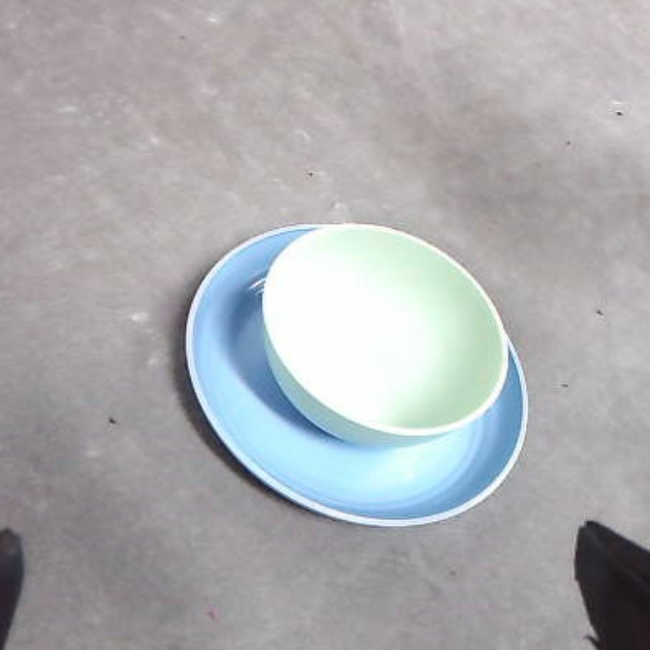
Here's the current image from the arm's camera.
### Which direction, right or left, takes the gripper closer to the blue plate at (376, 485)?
Right.

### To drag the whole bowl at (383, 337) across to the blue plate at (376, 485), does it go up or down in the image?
Down.

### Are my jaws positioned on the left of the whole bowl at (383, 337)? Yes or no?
Yes.

